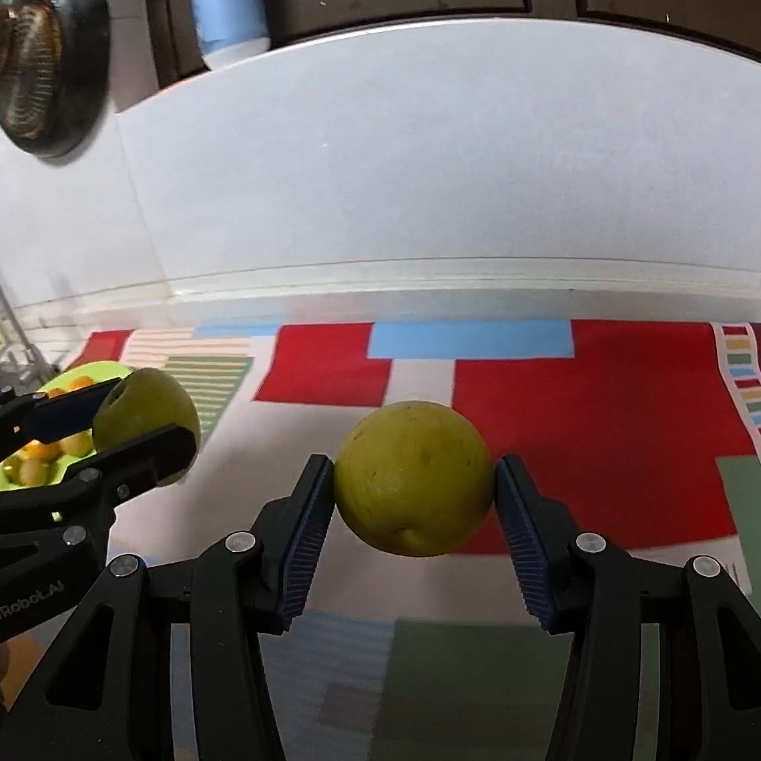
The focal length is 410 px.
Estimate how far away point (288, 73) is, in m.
0.241
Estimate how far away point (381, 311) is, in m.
0.339
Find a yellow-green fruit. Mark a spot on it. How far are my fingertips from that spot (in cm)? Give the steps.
Where the fingertips would meet: pixel (417, 466), depth: about 12.9 cm
Yellow-green fruit: pixel (414, 472), depth: about 10.1 cm
Forward = object depth - fingertip depth = 10.1 - 12.9 = -2.8 cm
Right of the fingertips: about -0.1 cm
Down from the fingertips: about -0.6 cm
Total distance = sqrt(forward^2 + right^2 + down^2) = sqrt((-2.8)^2 + (-0.1)^2 + (-0.6)^2) = 2.9 cm
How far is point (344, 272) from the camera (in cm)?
34.1
